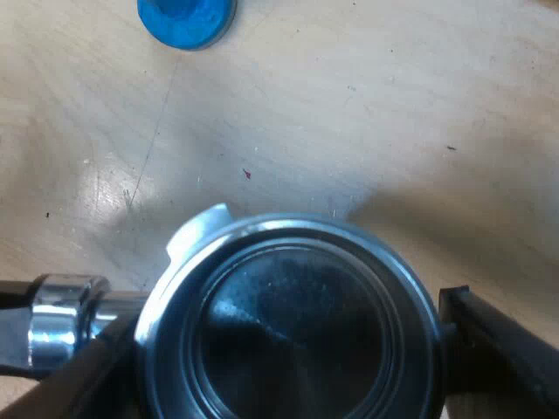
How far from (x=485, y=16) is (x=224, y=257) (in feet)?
0.64

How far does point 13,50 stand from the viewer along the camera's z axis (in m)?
0.31

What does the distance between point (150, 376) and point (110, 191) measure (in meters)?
0.22

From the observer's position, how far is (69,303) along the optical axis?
128mm

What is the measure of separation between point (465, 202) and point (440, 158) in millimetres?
23

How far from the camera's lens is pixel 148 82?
0.29 meters

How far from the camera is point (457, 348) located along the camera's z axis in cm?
10.2

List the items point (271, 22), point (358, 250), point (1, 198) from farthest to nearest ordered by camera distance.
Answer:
point (1, 198)
point (271, 22)
point (358, 250)

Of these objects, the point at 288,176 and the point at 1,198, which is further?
the point at 1,198

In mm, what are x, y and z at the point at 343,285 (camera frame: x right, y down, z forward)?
(12, 14, 114)

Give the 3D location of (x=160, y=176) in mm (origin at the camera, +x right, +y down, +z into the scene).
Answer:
(-69, -23, 289)

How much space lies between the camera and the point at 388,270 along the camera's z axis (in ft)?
0.35

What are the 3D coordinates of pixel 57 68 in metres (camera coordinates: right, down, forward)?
(-0.129, -0.085, 0.302)

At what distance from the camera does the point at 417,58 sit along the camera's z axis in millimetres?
251

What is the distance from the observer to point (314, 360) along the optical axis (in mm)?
113

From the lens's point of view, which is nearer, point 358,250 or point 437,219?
point 358,250

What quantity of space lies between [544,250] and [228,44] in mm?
182

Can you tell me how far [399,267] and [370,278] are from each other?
10mm

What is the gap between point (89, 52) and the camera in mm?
296

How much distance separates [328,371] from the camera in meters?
0.11

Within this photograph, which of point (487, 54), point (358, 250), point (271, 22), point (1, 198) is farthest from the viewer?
point (1, 198)

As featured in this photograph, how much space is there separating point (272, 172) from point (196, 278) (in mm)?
172

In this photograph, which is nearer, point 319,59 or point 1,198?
point 319,59
